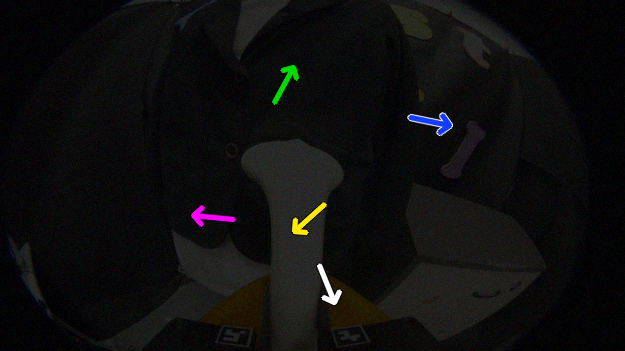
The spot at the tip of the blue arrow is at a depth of 0.583 metres.
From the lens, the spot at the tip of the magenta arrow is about 0.285 metres away.
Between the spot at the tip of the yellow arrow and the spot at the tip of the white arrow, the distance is 0.057 metres.
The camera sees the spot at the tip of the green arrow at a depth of 0.225 metres.
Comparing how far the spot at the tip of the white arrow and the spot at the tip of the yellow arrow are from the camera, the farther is the spot at the tip of the yellow arrow.
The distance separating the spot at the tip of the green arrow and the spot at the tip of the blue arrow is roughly 0.644 metres.
